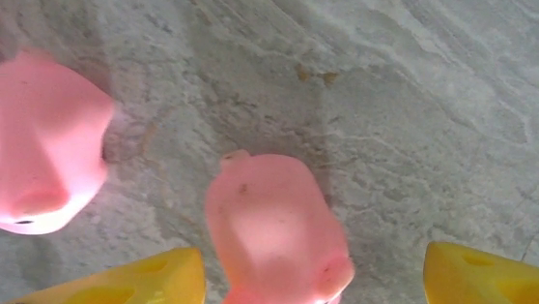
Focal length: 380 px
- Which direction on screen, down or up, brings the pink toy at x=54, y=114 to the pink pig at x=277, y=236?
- Down
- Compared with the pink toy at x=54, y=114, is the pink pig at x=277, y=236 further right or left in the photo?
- Right
